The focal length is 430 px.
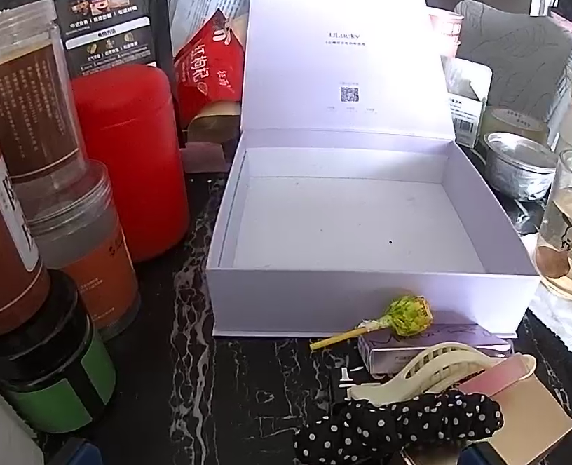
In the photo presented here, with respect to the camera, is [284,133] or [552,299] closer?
[552,299]

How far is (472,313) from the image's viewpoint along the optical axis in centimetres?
26.7

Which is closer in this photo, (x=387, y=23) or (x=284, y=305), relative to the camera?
(x=284, y=305)

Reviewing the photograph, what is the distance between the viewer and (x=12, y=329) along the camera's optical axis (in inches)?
7.31

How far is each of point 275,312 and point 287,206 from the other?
0.16 meters

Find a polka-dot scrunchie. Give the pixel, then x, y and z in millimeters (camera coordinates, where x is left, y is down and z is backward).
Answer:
(397, 430), at (-51, 86, -172)

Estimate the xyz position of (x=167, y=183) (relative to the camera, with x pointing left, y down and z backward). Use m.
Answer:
(0.094, -0.041, -0.334)

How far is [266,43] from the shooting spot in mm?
462

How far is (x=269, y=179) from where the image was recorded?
0.45 meters

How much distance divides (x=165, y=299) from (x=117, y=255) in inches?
2.44

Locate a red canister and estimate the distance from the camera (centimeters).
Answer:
(131, 158), 29.8 centimeters

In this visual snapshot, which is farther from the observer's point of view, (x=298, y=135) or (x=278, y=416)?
(x=298, y=135)

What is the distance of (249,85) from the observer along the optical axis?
17.47 inches

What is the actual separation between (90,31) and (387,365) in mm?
373

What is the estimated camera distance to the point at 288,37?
1.524ft

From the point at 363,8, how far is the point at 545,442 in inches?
19.37

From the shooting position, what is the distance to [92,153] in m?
0.28

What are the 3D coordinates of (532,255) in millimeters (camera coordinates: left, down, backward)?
(-223, 12, -346)

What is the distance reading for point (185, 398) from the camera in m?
0.24
